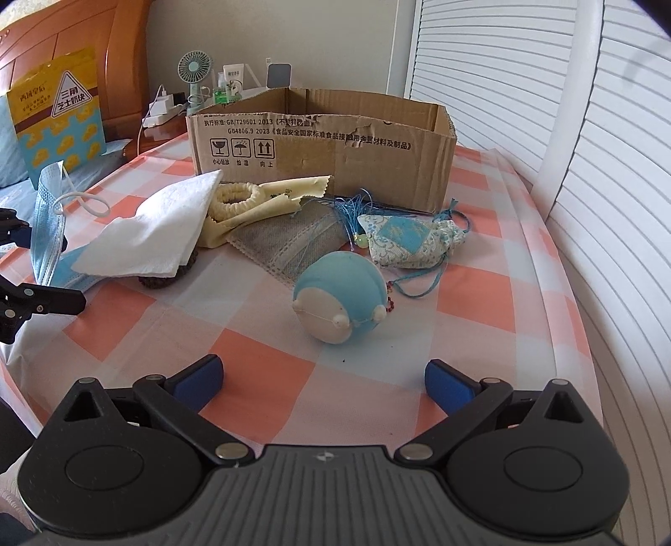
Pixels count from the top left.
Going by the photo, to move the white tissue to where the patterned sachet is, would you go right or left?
Right.

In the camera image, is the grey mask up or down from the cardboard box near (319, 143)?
Down.

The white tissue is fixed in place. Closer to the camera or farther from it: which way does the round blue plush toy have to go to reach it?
Farther.

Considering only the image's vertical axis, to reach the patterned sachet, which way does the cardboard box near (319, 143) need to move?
Down.

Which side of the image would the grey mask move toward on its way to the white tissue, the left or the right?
Left.

